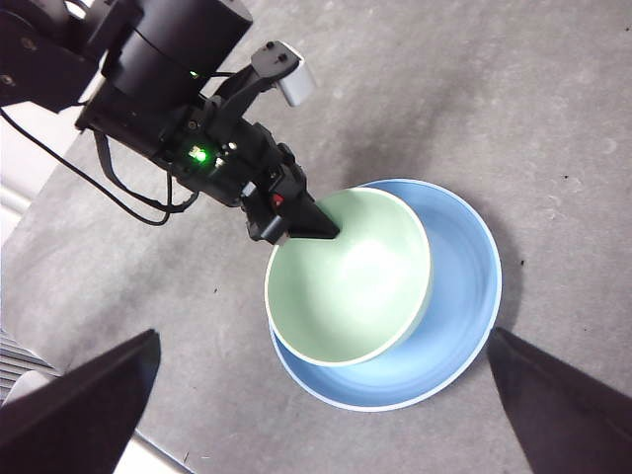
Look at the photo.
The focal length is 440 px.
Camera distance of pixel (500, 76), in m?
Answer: It's roughly 0.429 metres from the lens.
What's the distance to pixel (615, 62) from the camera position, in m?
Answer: Somewhere near 0.381 metres.
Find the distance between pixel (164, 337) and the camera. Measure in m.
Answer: 0.469 metres, roughly.
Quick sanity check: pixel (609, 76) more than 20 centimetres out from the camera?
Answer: yes
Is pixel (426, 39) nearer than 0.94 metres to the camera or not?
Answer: yes
